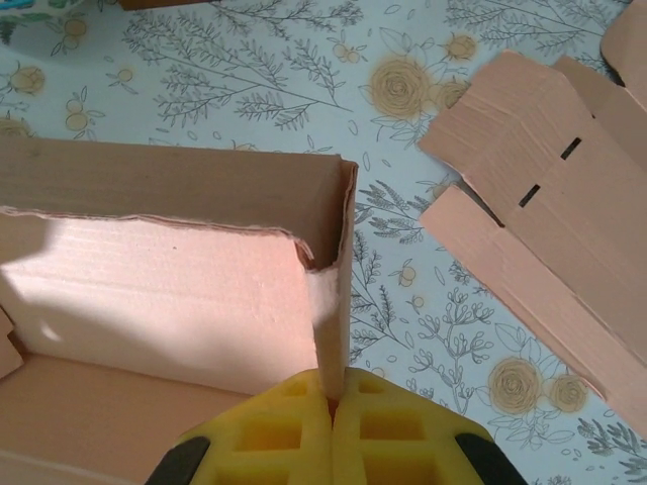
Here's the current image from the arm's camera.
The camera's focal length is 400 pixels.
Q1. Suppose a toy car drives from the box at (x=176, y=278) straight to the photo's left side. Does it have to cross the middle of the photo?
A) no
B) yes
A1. A

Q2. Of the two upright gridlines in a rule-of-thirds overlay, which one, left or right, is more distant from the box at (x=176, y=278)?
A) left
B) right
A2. B

